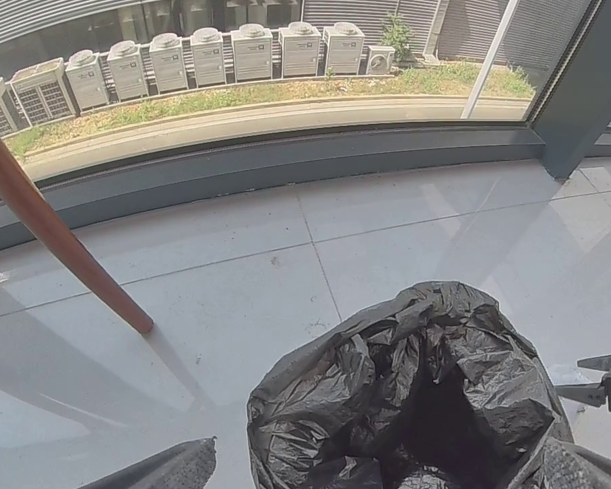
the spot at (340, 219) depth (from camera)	62.6 centimeters
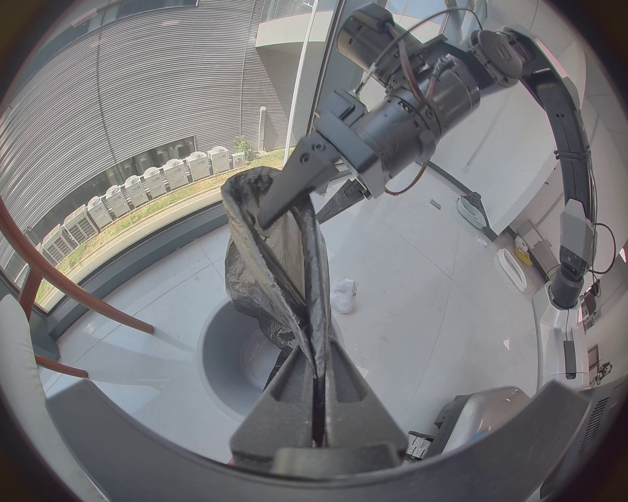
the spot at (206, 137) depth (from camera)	45.1 centimeters
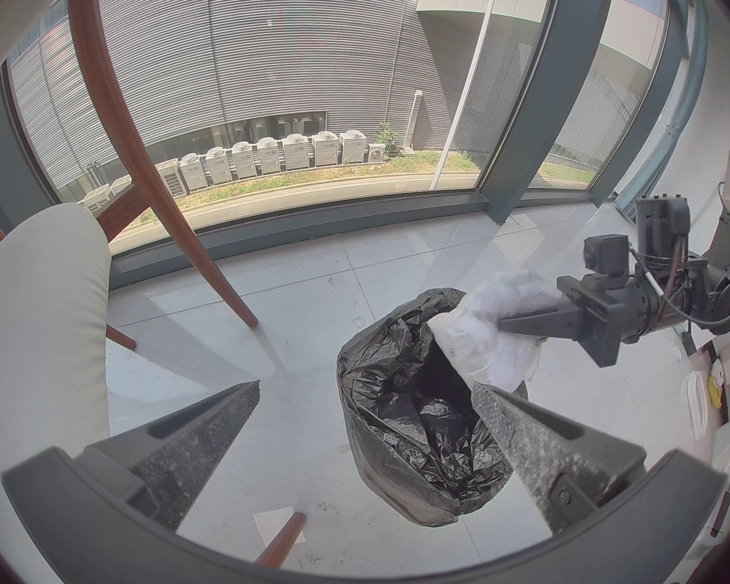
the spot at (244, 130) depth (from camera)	41.0 centimeters
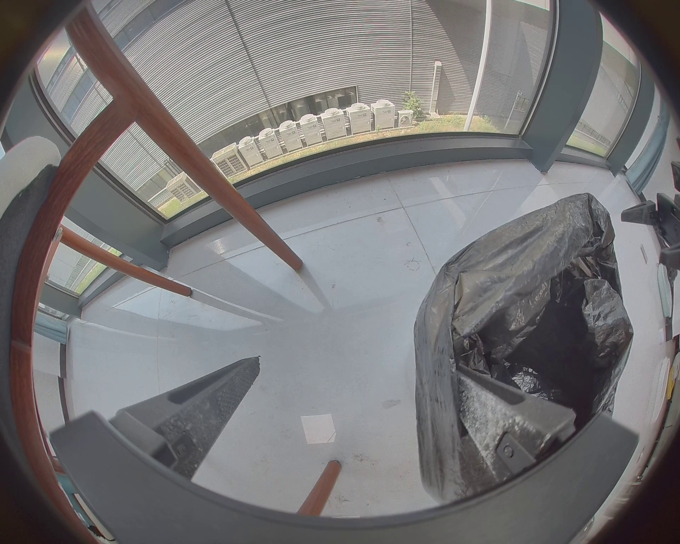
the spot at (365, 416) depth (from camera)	27.8 centimeters
